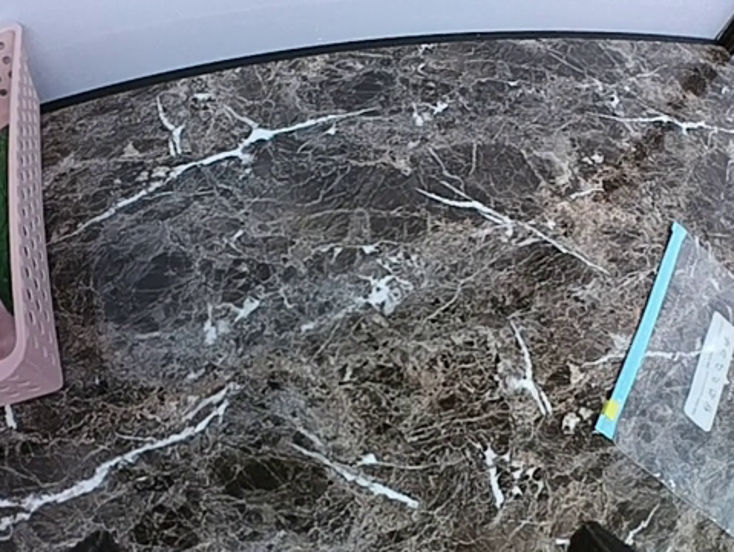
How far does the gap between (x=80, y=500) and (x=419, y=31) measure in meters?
0.51

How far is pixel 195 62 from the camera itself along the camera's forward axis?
1.466ft

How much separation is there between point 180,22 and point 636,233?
1.445 feet

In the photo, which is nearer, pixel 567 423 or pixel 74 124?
pixel 567 423

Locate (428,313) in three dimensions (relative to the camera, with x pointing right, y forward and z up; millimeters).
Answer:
(42, 357, -25)

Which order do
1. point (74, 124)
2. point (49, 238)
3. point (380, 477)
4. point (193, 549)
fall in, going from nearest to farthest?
point (193, 549)
point (380, 477)
point (49, 238)
point (74, 124)

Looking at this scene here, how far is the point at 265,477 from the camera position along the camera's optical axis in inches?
11.45

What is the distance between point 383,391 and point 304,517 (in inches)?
3.66

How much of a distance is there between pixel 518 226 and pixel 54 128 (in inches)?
15.41

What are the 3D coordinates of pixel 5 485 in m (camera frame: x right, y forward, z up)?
(-0.223, 0.254, -0.130)

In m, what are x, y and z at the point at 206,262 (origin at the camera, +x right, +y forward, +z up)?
(-0.109, 0.346, 0.009)

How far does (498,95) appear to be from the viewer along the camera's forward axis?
47.2cm

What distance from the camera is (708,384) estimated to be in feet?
1.22

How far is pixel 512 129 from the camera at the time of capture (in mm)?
454

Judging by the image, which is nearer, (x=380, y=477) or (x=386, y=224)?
(x=380, y=477)

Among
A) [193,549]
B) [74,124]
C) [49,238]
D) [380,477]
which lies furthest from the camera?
[74,124]

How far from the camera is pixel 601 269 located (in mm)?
401

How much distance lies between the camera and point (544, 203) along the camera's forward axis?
421 millimetres

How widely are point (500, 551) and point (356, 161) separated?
0.30 meters

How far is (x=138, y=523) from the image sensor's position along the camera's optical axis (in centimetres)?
26.3

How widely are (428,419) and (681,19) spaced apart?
2.304ft

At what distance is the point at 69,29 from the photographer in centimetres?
35.4
